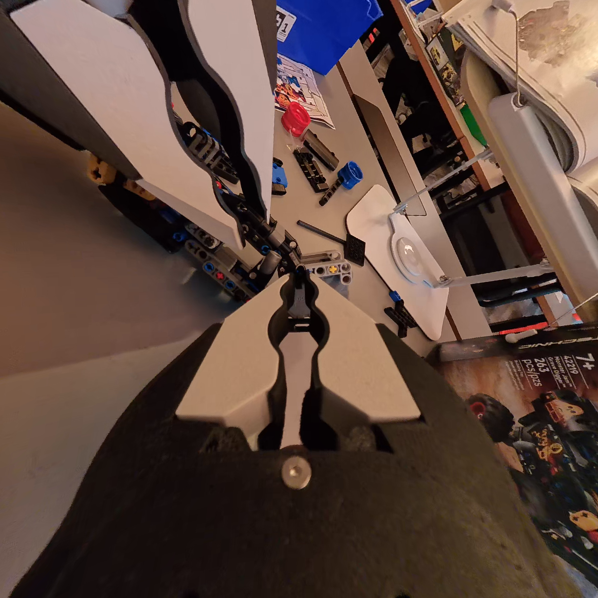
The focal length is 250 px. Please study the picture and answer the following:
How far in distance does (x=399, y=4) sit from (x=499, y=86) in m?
1.929

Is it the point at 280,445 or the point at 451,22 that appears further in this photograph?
the point at 451,22

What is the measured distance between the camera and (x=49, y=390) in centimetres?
12.2

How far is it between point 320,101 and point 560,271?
0.380 m

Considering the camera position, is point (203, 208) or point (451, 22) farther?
point (451, 22)

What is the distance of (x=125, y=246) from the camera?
16.2 cm

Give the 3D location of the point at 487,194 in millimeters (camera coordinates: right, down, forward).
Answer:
(879, -487, 1168)

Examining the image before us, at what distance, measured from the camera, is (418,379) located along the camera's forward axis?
7.3 centimetres

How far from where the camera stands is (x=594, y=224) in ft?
0.733

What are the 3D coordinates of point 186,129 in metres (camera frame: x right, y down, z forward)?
(-0.062, -0.094, 0.138)

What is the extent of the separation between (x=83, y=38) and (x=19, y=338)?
0.428ft

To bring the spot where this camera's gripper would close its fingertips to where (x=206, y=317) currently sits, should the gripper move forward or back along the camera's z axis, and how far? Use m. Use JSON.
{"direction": "forward", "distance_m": 0.027}

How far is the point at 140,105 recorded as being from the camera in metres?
0.079

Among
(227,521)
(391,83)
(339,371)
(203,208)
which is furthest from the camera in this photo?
(391,83)

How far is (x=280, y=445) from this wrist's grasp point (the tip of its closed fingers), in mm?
125

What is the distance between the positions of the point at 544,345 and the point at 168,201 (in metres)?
0.335

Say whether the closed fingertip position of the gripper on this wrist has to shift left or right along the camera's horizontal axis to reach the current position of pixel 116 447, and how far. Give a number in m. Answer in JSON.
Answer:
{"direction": "left", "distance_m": 0.042}

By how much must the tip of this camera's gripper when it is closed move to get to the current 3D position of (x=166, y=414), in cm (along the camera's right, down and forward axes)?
(-3.4, 4.4, -8.9)

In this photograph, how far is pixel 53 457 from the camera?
0.382 feet

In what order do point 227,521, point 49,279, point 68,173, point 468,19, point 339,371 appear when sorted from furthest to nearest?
point 468,19
point 68,173
point 49,279
point 339,371
point 227,521

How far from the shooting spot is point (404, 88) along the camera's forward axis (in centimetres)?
182.4

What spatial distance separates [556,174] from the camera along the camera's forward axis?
21.7 centimetres

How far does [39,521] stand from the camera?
0.108 metres

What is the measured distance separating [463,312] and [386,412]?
49.4cm

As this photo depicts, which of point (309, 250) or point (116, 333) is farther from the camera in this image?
point (309, 250)

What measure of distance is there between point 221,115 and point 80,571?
139 millimetres

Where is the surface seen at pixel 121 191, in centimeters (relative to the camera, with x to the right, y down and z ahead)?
(-9.5, -5.8, 13.4)
